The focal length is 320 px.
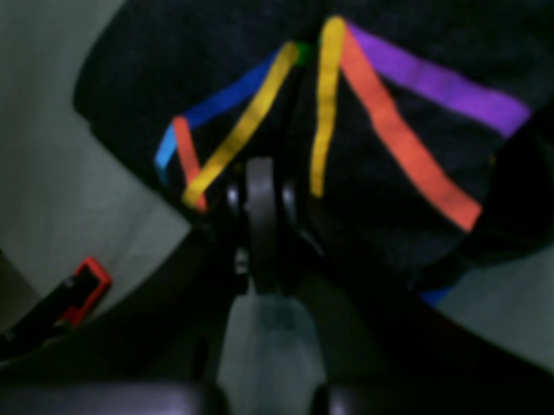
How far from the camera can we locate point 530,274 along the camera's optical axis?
0.098 metres

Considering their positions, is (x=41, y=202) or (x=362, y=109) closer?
(x=362, y=109)

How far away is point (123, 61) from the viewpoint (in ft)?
0.444

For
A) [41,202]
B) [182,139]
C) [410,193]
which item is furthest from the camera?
[41,202]

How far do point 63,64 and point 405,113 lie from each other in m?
0.163

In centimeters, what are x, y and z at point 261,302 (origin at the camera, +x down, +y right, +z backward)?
(3.6, -0.6, -12.1)

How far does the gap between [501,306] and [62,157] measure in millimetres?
192

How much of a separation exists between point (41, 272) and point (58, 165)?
0.053m

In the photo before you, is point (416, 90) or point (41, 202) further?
point (41, 202)

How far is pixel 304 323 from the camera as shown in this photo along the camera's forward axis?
0.380 ft

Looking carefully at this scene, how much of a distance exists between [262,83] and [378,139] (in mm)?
47

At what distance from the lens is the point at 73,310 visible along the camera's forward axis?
5.73 inches

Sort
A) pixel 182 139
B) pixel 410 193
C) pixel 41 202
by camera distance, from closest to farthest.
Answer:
pixel 410 193 → pixel 182 139 → pixel 41 202

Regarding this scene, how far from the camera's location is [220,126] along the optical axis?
0.392 feet

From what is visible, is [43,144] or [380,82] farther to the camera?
[43,144]

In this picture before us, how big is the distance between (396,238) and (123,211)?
11.6 cm

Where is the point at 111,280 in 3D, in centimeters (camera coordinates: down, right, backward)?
(3.3, -7.5, -14.2)

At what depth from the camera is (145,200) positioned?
0.139 meters

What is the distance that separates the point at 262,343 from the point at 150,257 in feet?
0.195

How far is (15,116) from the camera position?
6.39 inches

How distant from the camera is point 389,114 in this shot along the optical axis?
0.327 ft

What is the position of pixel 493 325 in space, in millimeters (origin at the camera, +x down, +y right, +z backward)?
(37, 69, -100)

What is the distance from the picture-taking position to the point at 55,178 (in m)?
0.154
